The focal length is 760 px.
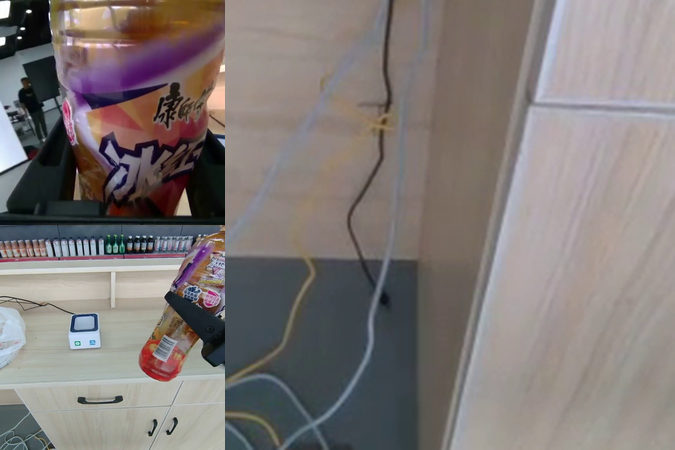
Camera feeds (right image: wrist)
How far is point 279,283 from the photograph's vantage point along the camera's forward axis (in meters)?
1.27

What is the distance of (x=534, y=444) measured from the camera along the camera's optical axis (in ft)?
2.21

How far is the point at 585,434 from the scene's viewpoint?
0.65 m

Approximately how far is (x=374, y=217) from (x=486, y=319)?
739mm

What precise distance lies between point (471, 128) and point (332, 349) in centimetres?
71.7

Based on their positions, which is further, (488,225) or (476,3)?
(476,3)

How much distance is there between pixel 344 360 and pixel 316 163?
0.31 m

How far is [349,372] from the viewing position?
119.8cm

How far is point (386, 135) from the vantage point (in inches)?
42.84

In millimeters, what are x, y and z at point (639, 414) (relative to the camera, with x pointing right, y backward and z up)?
(148, -618, -147)

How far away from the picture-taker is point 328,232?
1256 millimetres

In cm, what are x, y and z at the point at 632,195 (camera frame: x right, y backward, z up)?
(9.5, -40.3, 1.5)

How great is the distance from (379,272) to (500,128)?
34.30 inches

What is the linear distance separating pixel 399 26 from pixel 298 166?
29.5 cm

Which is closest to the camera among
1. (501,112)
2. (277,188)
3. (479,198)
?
(501,112)

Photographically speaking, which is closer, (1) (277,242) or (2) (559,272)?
(2) (559,272)

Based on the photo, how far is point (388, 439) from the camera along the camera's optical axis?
115.2cm

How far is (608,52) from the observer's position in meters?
0.33

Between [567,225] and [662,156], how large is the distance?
0.221 feet

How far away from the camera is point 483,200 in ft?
1.59

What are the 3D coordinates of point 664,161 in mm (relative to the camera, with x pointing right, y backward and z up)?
(107, -384, 32)

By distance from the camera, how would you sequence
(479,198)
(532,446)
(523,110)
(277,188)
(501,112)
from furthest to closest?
(277,188)
(532,446)
(479,198)
(501,112)
(523,110)

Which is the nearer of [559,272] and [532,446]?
[559,272]
